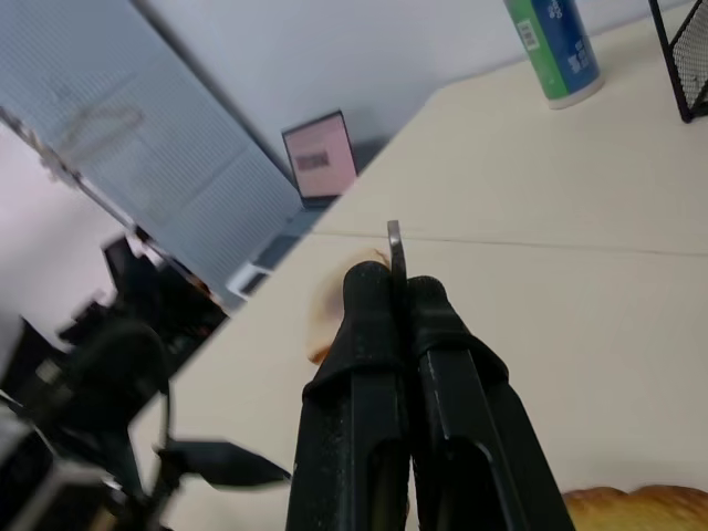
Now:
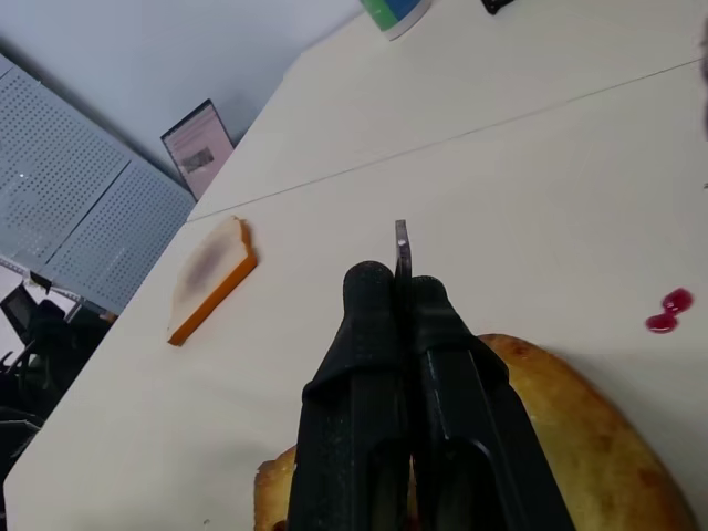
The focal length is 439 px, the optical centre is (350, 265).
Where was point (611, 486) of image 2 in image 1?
out of view
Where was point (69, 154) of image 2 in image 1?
[195, 131]
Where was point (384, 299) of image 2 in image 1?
on the gripper
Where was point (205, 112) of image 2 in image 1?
[333, 121]
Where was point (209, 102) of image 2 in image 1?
[339, 113]
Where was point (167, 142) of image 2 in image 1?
[287, 138]
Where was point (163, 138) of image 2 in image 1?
[284, 135]
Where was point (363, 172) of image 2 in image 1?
[526, 249]
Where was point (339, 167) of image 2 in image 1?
[496, 235]
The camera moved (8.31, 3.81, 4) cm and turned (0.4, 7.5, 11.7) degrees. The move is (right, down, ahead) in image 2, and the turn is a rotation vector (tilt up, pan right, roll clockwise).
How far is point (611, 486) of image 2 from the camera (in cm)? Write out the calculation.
Same point in image 1: out of view, so can't triangulate
Depth: about 10.8 cm
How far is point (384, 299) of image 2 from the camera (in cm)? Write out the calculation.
Same point in image 1: it moves with the camera, so can't triangulate
Depth: about 8.3 cm
